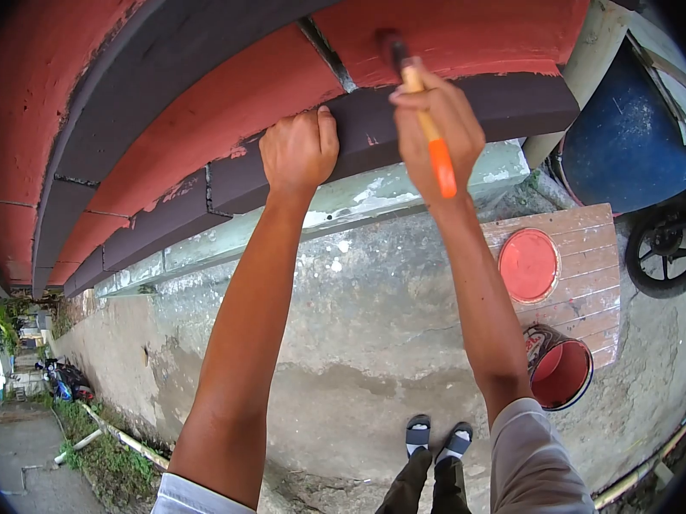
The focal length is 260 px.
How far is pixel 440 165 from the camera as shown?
0.653 ft

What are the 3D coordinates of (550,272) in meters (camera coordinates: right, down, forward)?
(0.502, 0.036, 0.490)

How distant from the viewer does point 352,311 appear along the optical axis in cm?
113.8

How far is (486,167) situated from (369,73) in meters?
0.36

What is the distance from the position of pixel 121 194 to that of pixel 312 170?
46.6cm

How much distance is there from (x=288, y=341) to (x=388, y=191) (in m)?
0.96

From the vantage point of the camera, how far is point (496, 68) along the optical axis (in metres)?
0.24

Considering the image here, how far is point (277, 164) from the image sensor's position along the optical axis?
1.004ft

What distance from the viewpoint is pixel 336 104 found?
1.063 feet

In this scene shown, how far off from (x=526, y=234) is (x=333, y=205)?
0.48 metres

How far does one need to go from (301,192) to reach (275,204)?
0.111 ft

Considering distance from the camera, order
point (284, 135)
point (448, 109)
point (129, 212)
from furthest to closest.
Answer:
point (129, 212), point (284, 135), point (448, 109)

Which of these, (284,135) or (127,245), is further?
(127,245)

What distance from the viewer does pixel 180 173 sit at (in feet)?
1.39

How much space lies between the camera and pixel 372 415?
1076 mm

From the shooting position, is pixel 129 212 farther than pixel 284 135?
Yes

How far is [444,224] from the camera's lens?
0.26 meters

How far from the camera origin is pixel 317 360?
119.2 centimetres

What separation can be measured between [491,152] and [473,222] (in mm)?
359

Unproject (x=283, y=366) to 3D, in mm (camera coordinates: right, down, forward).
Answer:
(-305, 575, 1268)

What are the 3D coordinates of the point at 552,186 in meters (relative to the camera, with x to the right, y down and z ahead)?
(0.858, -0.286, 0.795)

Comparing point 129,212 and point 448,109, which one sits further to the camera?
point 129,212

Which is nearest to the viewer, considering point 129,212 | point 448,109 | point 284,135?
point 448,109
